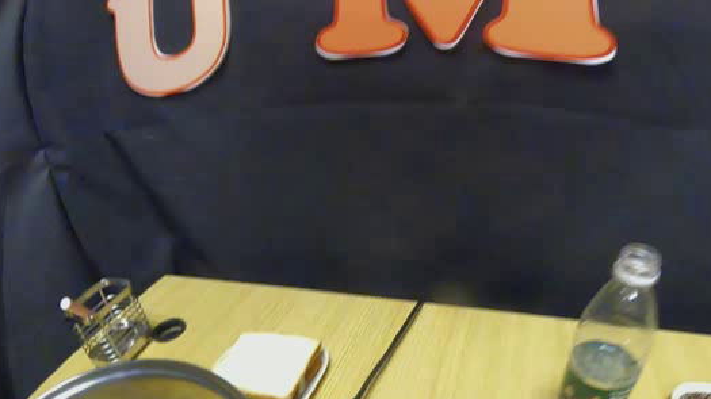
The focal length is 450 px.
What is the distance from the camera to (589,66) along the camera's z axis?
462 millimetres

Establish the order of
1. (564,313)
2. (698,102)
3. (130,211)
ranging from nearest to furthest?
(698,102)
(564,313)
(130,211)

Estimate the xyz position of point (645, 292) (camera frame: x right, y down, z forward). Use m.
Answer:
(0.197, 0.060, 0.241)

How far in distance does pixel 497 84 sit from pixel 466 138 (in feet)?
0.304

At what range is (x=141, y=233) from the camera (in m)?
0.787

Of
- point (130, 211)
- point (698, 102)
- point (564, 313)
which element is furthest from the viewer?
point (130, 211)

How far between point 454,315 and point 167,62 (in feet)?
2.030

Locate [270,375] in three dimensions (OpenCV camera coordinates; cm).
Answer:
(-10.1, 21.5, 43.7)

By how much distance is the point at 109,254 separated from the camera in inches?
32.90

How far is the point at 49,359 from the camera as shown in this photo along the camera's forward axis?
2.324 feet

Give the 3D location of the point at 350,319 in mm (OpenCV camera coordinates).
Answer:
(-9, 191, 585)

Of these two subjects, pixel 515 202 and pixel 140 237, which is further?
pixel 140 237

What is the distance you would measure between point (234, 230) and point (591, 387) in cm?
61.0

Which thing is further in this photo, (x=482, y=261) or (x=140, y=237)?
(x=140, y=237)

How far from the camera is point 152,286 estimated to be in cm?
78.0

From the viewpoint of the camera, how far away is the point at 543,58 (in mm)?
474

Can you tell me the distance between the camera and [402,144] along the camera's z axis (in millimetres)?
583

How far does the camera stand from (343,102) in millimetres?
582

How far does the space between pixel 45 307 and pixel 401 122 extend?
805 mm

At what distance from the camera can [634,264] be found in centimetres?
24.7

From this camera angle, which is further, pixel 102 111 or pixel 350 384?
pixel 102 111

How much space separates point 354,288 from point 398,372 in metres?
0.244

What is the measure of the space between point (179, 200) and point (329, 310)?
352mm
